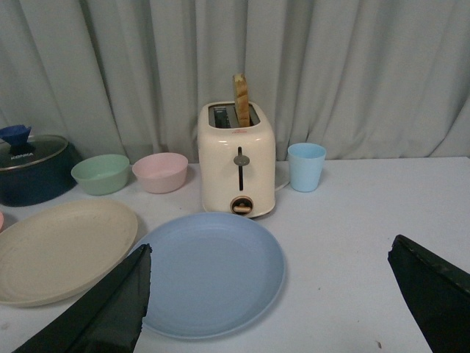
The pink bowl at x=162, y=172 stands four centimetres high.
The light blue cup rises eight centimetres from the work surface.
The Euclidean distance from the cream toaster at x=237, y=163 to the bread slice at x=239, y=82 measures fifteen centimetres.
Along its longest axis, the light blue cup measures eleven centimetres.
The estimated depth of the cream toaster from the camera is forty-five centimetres.
